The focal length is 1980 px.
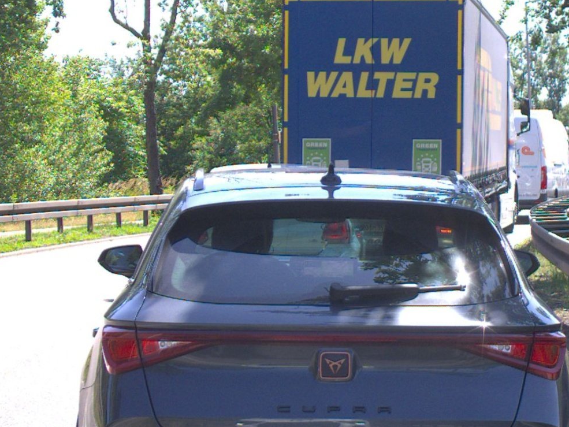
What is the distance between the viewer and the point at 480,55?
27154 millimetres

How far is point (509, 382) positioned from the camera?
19.7 feet

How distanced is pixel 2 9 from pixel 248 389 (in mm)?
29080

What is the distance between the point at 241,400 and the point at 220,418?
82mm

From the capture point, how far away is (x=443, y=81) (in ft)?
90.2

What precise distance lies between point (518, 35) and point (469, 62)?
411 inches

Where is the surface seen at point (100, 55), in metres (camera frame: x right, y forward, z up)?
(-5.26, 56.45, 4.48)

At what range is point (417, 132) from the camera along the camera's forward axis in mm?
27563

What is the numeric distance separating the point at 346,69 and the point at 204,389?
21.9 m

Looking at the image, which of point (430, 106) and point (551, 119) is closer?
point (430, 106)

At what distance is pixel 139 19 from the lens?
45942mm

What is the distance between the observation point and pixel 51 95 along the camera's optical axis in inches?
1888

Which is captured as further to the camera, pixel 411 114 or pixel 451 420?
pixel 411 114

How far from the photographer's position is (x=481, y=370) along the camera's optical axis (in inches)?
234

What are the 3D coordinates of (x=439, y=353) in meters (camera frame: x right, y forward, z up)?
(0.46, 5.91, -0.41)

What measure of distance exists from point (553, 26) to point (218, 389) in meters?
27.4

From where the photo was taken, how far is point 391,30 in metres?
27.6

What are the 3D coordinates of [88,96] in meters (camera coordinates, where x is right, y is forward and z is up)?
(-5.53, 55.79, 3.29)

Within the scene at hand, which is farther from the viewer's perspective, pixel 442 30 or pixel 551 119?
pixel 551 119

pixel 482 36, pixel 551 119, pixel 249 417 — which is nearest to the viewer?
pixel 249 417

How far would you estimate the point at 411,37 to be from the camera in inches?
1084

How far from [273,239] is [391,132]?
839 inches

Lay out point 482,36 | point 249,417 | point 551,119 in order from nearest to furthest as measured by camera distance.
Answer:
point 249,417 → point 482,36 → point 551,119
